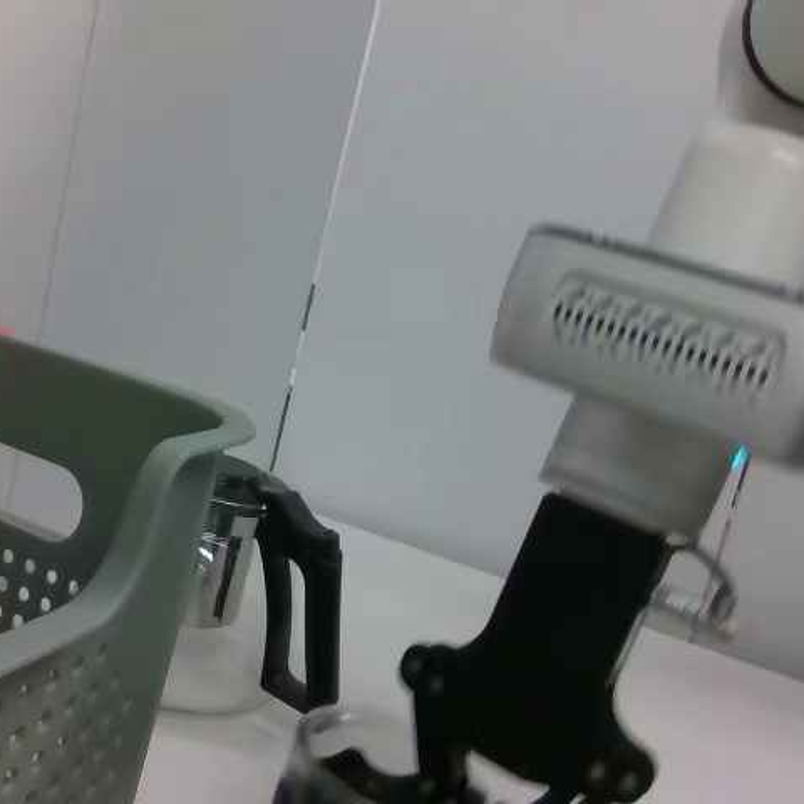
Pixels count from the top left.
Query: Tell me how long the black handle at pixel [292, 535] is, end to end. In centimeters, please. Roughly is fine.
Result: 10
